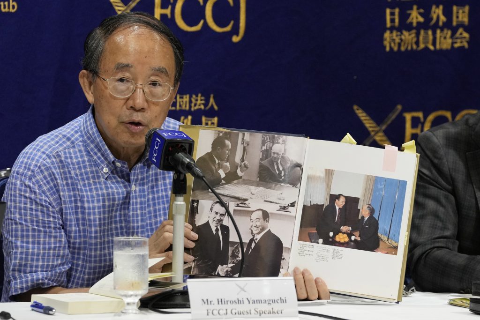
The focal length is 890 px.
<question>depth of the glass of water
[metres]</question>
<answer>1.27 m</answer>
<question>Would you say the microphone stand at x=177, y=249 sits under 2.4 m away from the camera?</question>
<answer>yes</answer>
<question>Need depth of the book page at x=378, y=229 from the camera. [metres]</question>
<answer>1.48 m</answer>
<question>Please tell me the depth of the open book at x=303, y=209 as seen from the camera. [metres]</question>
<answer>1.49 m</answer>
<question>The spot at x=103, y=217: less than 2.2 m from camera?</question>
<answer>yes</answer>
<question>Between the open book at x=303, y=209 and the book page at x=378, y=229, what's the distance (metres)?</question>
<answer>0.13 m</answer>
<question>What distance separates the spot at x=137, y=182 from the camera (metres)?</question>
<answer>1.75 m</answer>
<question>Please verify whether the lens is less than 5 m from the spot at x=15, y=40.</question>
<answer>yes</answer>
